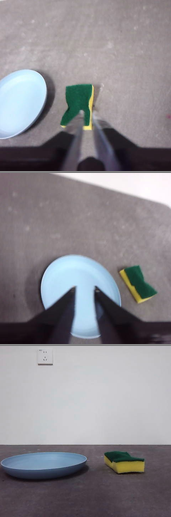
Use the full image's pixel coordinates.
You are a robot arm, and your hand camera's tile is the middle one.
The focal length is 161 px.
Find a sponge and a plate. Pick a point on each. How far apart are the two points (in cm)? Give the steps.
Sponge: at (139, 284), depth ~ 48.0 cm
Plate: at (75, 273), depth ~ 42.8 cm
Gap in the image plane ~ 19.0 cm
Depth gap = 48.0 - 42.8 = 5.2 cm
Total distance = sqrt(gap in the image plane**2 + depth gap**2) = sqrt(19.0**2 + 5.2**2) = 19.7 cm
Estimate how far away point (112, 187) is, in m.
0.829
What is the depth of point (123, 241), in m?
0.619
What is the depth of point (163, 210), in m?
1.003
